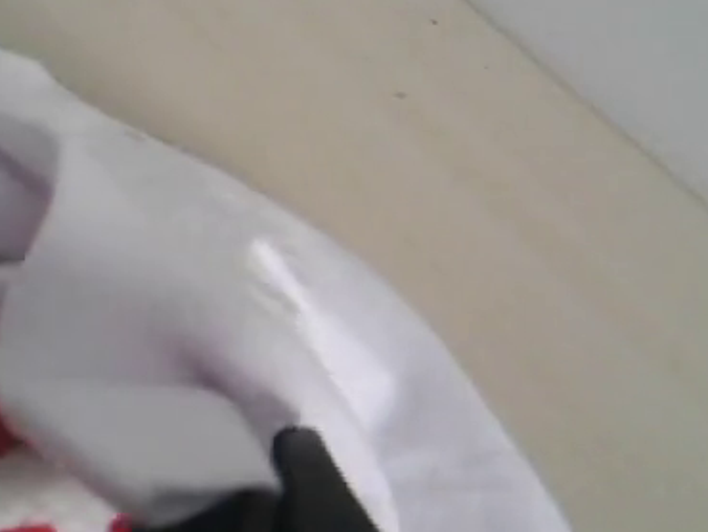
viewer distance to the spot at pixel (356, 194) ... 26 cm
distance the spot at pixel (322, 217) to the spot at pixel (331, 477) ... 15 cm
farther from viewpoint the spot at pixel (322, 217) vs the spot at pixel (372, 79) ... the spot at pixel (372, 79)
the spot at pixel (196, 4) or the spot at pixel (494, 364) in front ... the spot at pixel (494, 364)
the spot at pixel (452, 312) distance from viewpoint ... 24 cm
